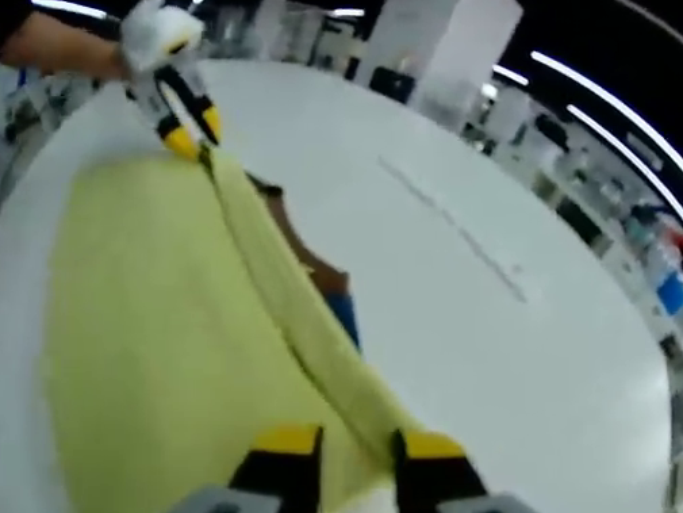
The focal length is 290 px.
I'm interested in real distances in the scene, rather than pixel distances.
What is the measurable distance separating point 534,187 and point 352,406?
243.5 centimetres

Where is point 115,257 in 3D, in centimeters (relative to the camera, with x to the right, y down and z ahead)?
(-16.2, -0.5, 15.7)

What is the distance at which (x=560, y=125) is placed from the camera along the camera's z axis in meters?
2.842

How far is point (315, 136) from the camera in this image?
0.440 m

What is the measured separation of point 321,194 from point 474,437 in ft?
0.858

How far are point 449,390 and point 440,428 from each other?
0.029m

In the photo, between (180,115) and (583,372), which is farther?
(180,115)

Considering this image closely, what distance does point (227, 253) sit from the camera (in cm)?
18.4

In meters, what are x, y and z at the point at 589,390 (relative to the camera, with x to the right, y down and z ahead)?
(0.271, 0.135, 0.195)

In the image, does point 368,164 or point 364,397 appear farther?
point 368,164

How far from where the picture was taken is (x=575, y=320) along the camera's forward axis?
0.934 feet

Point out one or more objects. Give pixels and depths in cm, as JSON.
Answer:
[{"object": "garment", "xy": [153, 352], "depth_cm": 12.2}, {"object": "template", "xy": [322, 270], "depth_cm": 20.4}, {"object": "strip", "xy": [451, 224], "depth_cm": 34.1}]

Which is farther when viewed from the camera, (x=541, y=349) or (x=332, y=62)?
(x=332, y=62)

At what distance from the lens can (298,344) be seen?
145 millimetres

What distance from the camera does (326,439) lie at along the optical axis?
11.2 centimetres

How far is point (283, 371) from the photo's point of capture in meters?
0.132

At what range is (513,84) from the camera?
4.417 meters

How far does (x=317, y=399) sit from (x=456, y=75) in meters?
3.117
